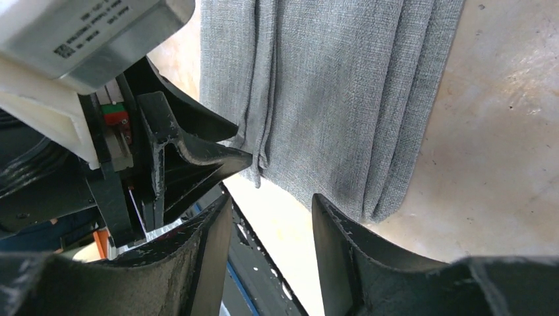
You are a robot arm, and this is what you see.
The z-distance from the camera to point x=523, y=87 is 9.9 cm.
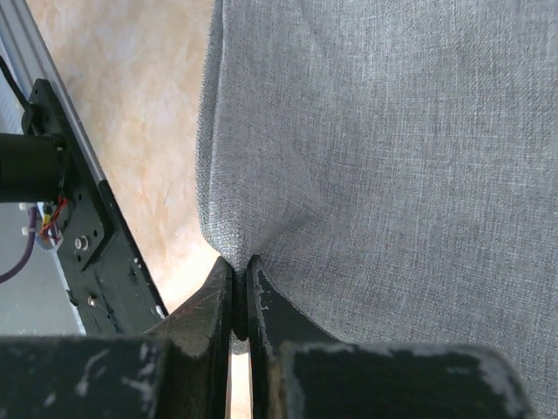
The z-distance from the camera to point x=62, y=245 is 36.1 cm.
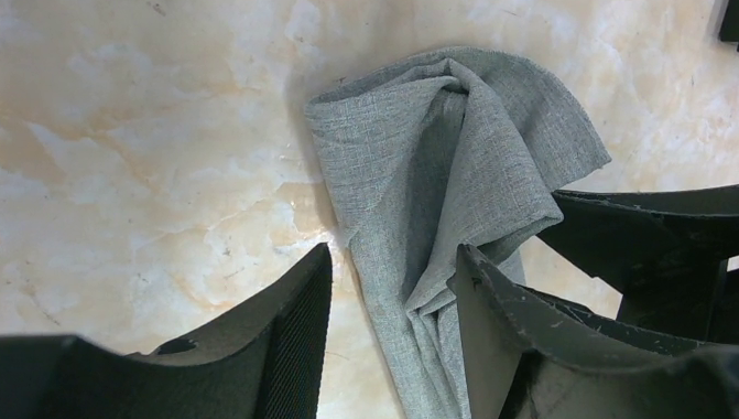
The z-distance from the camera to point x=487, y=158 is 19.6 cm.
